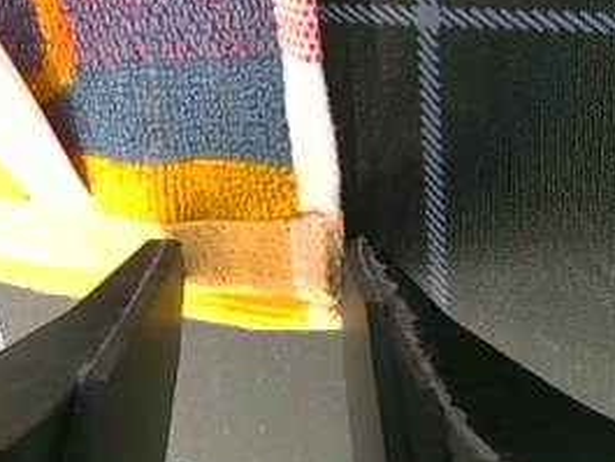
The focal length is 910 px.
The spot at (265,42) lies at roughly 13.1 cm from the camera.
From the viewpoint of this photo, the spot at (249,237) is 15.1 cm away.
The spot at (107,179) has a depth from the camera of 15.9 cm.
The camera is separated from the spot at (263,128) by 13.9 cm.
